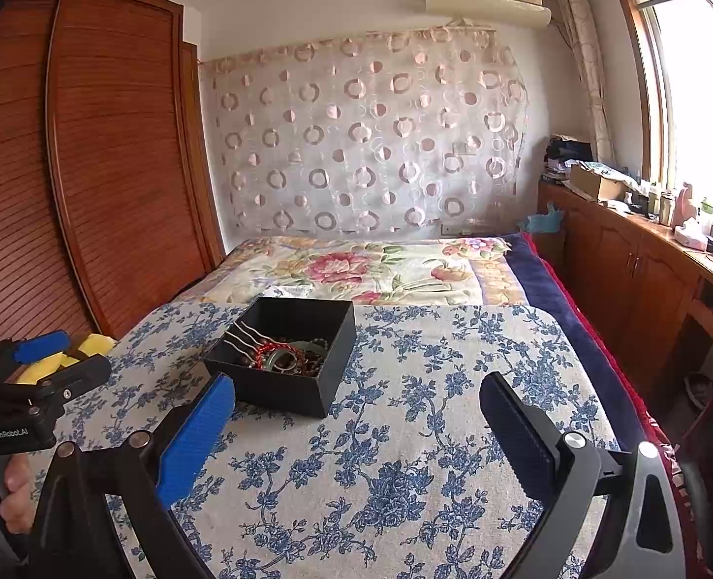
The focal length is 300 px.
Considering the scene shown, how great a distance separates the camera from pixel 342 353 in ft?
1.026

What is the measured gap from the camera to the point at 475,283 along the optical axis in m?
1.050

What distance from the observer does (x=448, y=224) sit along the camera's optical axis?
2098mm

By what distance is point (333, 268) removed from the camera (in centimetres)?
128.1

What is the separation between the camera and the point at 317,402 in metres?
0.258

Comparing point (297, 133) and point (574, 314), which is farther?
point (297, 133)

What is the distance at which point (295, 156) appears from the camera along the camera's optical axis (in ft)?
6.587

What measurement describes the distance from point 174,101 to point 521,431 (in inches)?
61.20

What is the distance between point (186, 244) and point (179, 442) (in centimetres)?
140.2

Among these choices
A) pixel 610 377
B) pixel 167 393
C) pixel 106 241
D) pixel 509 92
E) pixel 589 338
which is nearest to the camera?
pixel 167 393

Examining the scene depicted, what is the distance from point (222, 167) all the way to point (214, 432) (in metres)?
2.456

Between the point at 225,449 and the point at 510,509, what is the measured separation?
252 mm

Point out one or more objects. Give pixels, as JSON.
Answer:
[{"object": "red cord bracelet", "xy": [264, 350]}]

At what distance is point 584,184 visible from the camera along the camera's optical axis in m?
1.289

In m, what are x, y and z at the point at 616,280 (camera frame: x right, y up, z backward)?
(1.245, 0.048, -1.057)

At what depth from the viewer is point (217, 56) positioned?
1.646 m

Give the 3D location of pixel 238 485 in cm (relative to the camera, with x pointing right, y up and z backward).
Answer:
(-10.0, -16.6, -20.4)

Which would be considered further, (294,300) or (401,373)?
(294,300)
